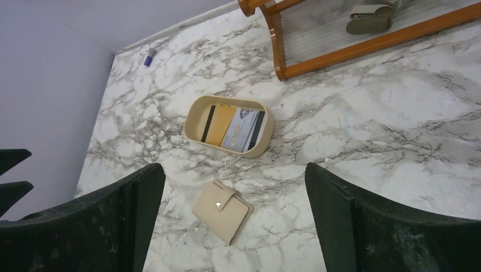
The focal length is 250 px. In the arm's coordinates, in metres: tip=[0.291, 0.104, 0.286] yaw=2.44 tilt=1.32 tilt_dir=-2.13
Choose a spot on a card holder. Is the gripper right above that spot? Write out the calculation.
Card holder: at (221, 209)
Spot straight below the gripper: (330, 212)
Offset right in the image ≈ -0.188 m
Offset up in the image ≈ 0.014 m
Image right, in the arm's axes = (cos(yaw), sin(yaw)) = (cos(2.44), sin(2.44)) = (-0.764, 0.645)
Image up, in the arm's axes = (-sin(yaw), cos(yaw)) = (-0.645, -0.764)
Move = offset right * image right + offset up * image up = -0.188 * (-0.764, 0.645) + 0.014 * (-0.645, -0.764) = (0.135, -0.132) m
Goal = tip + move = (0.291, 0.104) + (0.135, -0.132) = (0.426, -0.028) m
Distance to move = sqrt(0.135^2 + (-0.132)^2) = 0.189 m
Lined up (within 0.02 m)? 0.189 >= 0.02, so no
